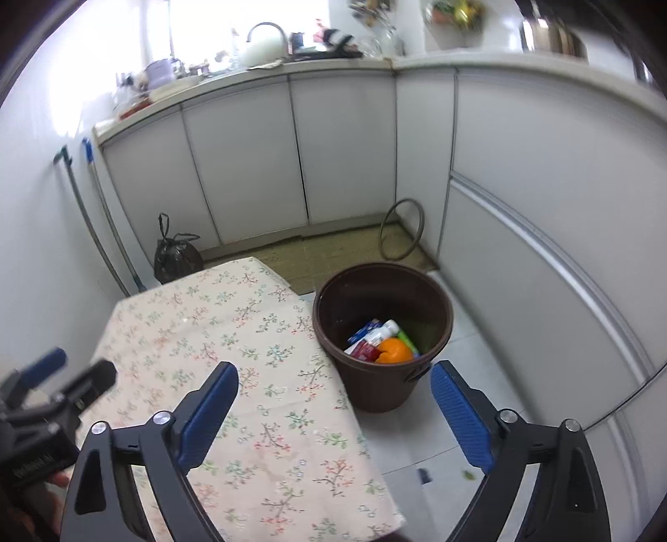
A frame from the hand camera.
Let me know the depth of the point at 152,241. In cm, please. around 93.6 centimetres
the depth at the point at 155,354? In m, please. around 0.441 metres
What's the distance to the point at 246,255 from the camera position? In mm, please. around 1099 millimetres
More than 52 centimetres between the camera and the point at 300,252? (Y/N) Y
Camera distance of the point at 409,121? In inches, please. around 29.8 inches
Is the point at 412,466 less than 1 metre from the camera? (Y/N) Y
